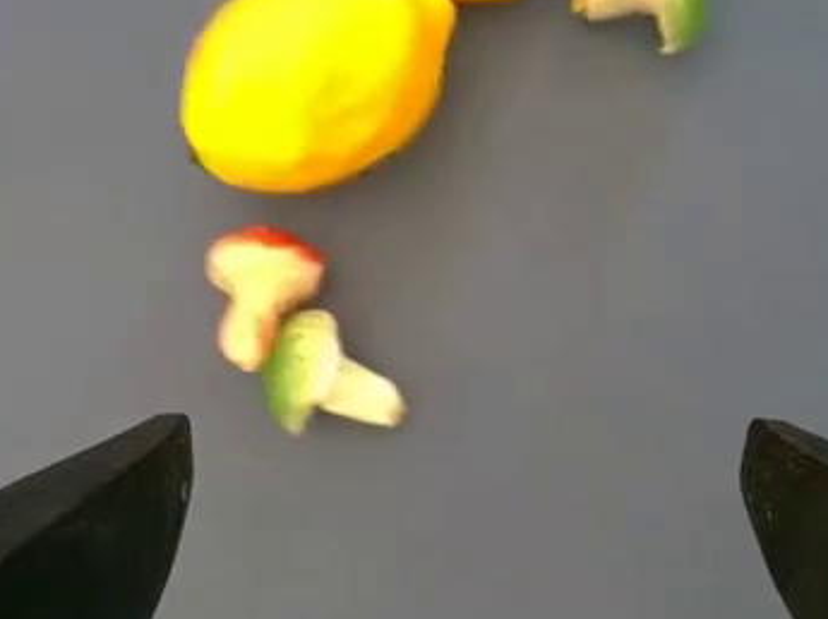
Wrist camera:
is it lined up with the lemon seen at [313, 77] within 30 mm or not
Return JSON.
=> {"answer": false}
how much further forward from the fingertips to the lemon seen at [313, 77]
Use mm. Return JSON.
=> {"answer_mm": 86}
